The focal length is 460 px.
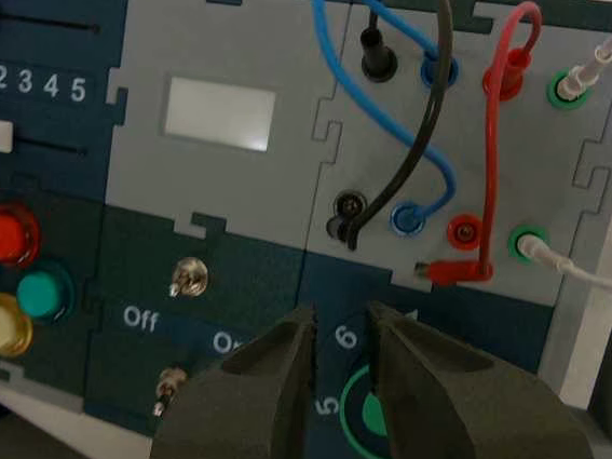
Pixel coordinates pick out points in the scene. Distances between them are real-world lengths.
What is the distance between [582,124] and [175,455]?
16.6 centimetres

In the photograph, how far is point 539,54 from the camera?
6.40 inches

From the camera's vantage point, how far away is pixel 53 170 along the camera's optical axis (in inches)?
8.73

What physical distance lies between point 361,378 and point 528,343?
6.5 centimetres

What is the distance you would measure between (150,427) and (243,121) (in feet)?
0.498

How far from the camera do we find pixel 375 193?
18.2 centimetres

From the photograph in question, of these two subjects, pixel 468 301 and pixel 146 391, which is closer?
pixel 468 301

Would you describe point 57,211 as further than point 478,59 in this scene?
Yes

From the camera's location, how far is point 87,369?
0.229 metres

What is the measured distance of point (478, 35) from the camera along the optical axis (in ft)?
0.549

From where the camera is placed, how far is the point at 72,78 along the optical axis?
0.214m

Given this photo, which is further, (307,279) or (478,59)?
(307,279)

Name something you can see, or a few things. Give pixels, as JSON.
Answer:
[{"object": "dark wire", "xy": [423, 132]}, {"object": "red wire", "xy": [492, 143]}, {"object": "blue wire", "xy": [408, 219]}]

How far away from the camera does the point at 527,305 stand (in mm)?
171

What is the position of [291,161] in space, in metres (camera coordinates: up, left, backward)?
(0.028, 0.006, -0.191)

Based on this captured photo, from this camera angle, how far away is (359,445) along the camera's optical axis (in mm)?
171

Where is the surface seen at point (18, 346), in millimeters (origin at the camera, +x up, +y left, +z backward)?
(-60, 147, -236)
